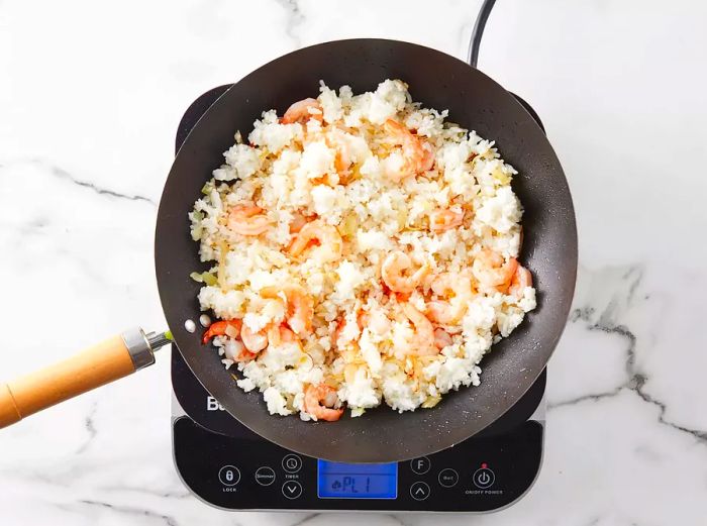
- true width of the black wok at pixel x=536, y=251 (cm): 32.9
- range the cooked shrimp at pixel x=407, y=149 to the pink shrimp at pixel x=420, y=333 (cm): 14.5
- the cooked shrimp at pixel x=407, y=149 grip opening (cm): 4.6
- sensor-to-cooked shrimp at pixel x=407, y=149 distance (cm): 98.5
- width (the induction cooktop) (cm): 30.2
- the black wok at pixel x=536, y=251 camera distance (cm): 99.3
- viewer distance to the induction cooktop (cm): 103.5
